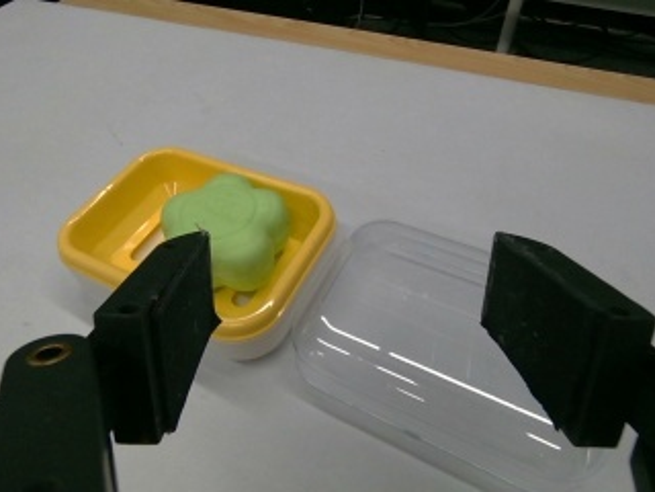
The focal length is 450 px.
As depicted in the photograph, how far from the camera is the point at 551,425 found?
18.8 cm

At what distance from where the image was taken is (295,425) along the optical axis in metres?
0.193

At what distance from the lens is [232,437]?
19.1cm

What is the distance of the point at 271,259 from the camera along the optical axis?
212mm

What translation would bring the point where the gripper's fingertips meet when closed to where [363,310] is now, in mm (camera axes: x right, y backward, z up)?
(13, -114, -26)

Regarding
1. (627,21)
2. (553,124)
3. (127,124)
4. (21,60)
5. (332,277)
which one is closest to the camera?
(332,277)

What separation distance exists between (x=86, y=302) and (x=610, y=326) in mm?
245

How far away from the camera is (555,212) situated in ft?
0.868

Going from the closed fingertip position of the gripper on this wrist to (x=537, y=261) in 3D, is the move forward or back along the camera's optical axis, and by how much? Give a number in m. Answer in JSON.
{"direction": "back", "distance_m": 0.029}

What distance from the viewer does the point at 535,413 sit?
0.192 m

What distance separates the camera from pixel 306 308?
0.227 m

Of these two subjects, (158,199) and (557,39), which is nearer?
(158,199)

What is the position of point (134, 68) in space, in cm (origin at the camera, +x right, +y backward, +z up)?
(-17.7, -39.8, 16.2)

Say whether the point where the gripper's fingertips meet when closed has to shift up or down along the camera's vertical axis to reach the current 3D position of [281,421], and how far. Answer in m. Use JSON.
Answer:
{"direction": "down", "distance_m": 0.071}

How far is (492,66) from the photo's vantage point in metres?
0.370

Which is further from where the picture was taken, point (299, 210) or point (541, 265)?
point (299, 210)

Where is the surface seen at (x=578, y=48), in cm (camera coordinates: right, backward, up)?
(82.0, -148.0, 64.8)

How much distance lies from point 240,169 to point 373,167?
0.094 meters

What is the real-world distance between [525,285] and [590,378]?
0.021 meters

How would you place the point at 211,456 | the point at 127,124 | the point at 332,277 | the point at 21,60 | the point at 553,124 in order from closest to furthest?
the point at 211,456, the point at 332,277, the point at 553,124, the point at 127,124, the point at 21,60

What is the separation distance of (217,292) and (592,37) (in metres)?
1.758

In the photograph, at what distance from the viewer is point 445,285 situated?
0.234 metres

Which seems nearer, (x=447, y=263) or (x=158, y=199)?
(x=447, y=263)

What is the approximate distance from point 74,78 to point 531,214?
39.3 cm

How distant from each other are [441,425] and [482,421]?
17mm

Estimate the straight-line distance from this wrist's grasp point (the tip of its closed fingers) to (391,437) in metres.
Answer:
0.109

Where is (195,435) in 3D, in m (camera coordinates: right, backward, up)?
(-0.058, -0.192, -0.083)
